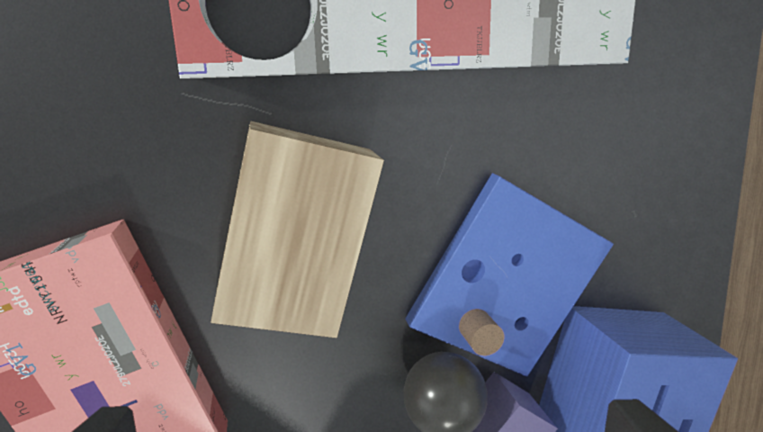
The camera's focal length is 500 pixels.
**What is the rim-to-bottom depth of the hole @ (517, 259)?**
Approx. 0.5 cm.

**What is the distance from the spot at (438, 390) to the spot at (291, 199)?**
Approx. 11.6 cm.

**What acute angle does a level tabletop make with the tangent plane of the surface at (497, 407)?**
Approx. 90 degrees.

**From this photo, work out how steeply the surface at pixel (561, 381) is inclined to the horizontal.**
Approx. 90 degrees.

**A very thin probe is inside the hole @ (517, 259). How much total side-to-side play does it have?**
Approx. 0.7 cm.

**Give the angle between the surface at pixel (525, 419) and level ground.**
Approx. 0 degrees.

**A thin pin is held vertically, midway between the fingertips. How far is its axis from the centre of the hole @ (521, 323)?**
Approx. 12.9 cm.

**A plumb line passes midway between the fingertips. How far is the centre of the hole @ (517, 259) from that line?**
Approx. 10.9 cm.

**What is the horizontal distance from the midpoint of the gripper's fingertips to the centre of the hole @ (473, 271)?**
Approx. 8.7 cm.

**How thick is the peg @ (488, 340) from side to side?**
Approx. 1.8 cm.

